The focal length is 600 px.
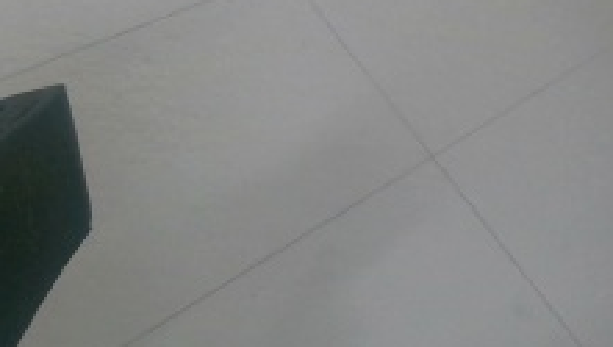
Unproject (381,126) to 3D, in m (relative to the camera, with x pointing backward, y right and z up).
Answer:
(-0.210, 0.027, 0.017)

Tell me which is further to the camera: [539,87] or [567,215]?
[539,87]

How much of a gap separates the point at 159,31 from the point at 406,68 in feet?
0.294

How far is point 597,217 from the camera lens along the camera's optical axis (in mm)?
208

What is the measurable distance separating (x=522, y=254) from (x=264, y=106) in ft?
0.328

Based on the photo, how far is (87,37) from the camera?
8.14 inches

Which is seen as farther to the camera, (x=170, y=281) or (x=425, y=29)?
(x=425, y=29)

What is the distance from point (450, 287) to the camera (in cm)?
18.9

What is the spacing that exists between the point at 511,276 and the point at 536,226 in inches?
0.86

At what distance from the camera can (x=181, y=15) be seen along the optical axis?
217mm

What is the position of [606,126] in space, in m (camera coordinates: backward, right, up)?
(-0.227, 0.116, 0.018)

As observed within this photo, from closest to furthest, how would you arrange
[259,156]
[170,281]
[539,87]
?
[170,281]
[259,156]
[539,87]

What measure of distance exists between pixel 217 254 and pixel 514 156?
0.363 ft

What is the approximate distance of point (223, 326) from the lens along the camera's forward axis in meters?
0.173

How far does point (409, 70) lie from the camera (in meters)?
0.223

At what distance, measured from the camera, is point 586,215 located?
8.18 inches

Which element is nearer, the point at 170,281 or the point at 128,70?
the point at 170,281

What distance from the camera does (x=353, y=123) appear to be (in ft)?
0.686

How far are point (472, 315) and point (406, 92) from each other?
82 mm

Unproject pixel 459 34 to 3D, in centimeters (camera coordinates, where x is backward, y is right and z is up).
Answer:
(-23.4, 6.1, 5.5)

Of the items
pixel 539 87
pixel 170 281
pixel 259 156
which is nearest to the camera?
pixel 170 281

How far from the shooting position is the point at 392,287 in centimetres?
18.6

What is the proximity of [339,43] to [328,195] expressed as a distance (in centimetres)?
6.2
